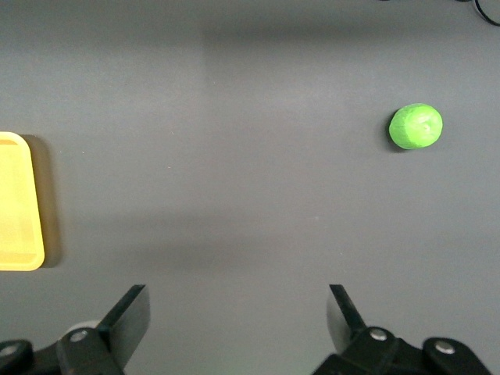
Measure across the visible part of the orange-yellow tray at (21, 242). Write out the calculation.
Real size ~ 25.4 cm
Edge pixels: (22, 138), (22, 269)
Apparent size = 269 - 138 = 131 px
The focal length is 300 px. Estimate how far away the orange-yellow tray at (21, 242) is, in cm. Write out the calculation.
Distance from the camera = focal length * real size / apparent size = 300 * 25.4 / 131 = 58.2 cm
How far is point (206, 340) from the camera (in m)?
0.626
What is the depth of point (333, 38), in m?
0.507
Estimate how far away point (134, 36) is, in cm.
51.5
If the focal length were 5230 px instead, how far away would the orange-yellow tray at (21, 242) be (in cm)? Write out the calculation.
Distance from the camera = focal length * real size / apparent size = 5230 * 25.4 / 131 = 1014.1 cm
